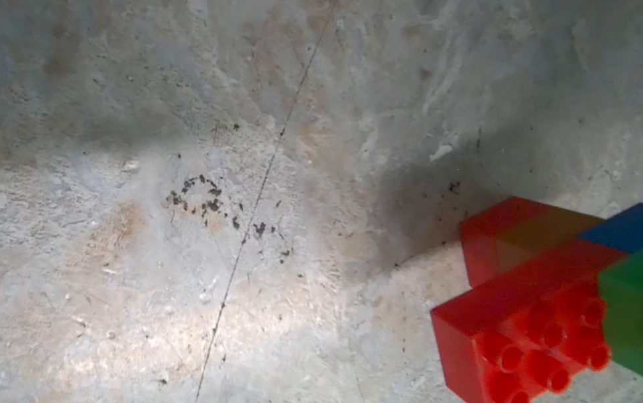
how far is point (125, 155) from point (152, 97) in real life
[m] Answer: 0.022 m
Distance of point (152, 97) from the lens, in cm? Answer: 15.1 cm
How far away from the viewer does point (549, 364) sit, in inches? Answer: 6.9 in
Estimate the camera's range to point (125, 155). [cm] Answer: 15.0 cm
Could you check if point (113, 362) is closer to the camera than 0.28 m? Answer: yes
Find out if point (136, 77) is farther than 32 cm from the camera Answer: no
